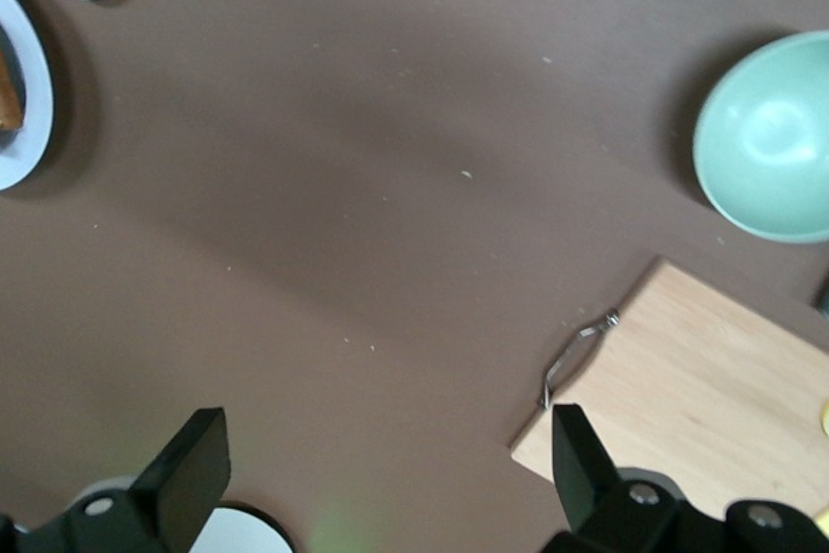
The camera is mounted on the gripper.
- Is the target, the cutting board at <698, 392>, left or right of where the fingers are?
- Right.
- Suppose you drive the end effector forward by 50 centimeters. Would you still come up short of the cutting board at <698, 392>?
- No.
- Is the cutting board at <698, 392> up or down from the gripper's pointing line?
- Down.
